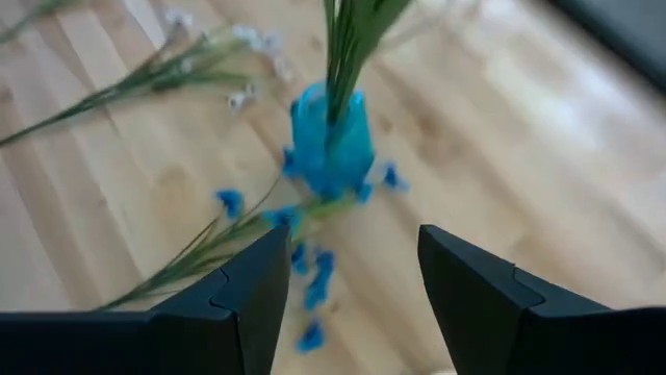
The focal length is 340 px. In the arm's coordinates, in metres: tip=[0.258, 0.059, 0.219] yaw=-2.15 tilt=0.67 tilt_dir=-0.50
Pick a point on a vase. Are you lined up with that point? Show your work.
Vase: at (331, 141)
Spot straight below the gripper: (356, 276)
Error right in the image ≈ -0.020 m
Error up in the image ≈ 0.099 m
Image right, in the arm's axes = (cos(yaw), sin(yaw)) = (cos(-2.15), sin(-2.15)) = (-0.547, -0.837)
Image up, in the arm's axes = (-sin(yaw), cos(yaw)) = (0.837, -0.547)
Move = error right × image right + error up × image up = -0.020 × (-0.547, -0.837) + 0.099 × (0.837, -0.547) = (0.094, -0.037) m
Target = tip + move = (0.258, 0.059) + (0.094, -0.037) = (0.352, 0.022) m
Length of the move = √(0.094² + (-0.037)²) = 0.101 m
Lined up (within 0.02 m)? 0.101 ≥ 0.02, so no
